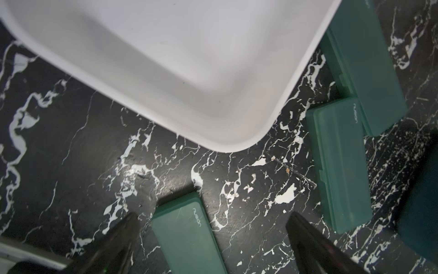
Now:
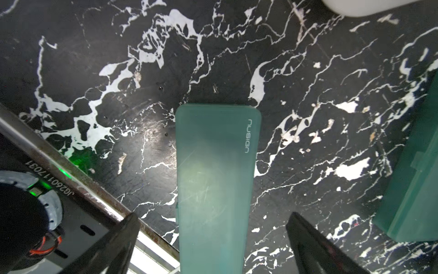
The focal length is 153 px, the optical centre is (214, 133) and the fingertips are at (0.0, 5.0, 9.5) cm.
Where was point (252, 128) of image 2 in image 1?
[197, 211]
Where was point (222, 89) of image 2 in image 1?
[176, 189]
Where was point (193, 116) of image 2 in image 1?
[161, 221]
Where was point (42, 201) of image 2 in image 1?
out of view
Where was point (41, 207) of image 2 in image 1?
out of view
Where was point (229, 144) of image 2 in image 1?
[188, 227]
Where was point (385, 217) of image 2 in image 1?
[327, 217]
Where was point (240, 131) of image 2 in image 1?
[191, 216]
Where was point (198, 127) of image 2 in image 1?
[166, 225]
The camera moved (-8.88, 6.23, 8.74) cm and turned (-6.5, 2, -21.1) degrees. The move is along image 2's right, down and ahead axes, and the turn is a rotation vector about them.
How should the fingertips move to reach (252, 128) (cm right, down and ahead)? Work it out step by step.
Same point in image 1: (197, 211)
Lens distortion: small
With the camera's turn undone = (197, 211) rotated by (6.5, -2, 21.1) degrees = (170, 179)
Disparity in x = 170 − 252 = -82 px
Pixels from centre = 170 − 214 = -44 px
Depth = (focal length × move right − pixels from centre × move ahead) / disparity = (153 × (-8.88) − (-44) × 8.74) / (-82) = (-1358.64 − (-384.56)) / (-82) = -974.08 / (-82) = 11.9 cm
Right of the camera = (x − centre x) × depth / focal length = (252 − 214) × 11.9 / 153 = 3.0 cm
Down from the camera = (y − centre y) × depth / focal length = (128 − 133) × 11.9 / 153 = -0.4 cm
Offset = (right, down, depth) − fingertips = (3.0, -0.4, 11.9) − (0.0, 5.0, 9.5) = (3.0, -5.4, 2.4) cm
Would closing now pinch that exact spot? no
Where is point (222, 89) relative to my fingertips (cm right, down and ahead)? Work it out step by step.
Same point in image 1: (176, 189)
Lens distortion: small
With the camera's turn undone = (176, 189) rotated by (6.5, -2, 21.1) degrees = (157, 153)
Disparity in x = 157 − 222 = -65 px
Pixels from centre = 157 − 214 = -57 px
Depth = (focal length × move right − pixels from centre × move ahead) / disparity = (153 × (-8.88) − (-57) × 8.74) / (-65) = (-1358.64 − (-498.18)) / (-65) = -860.46 / (-65) = 13.2 cm
Right of the camera ≈ 0.8 cm
Down from the camera ≈ -3.6 cm
Offset = (right, down, depth) − fingertips = (0.8, -3.6, 13.2) − (0.0, 5.0, 9.5) = (0.8, -8.6, 3.7) cm
Would closing now pinch that exact spot? no
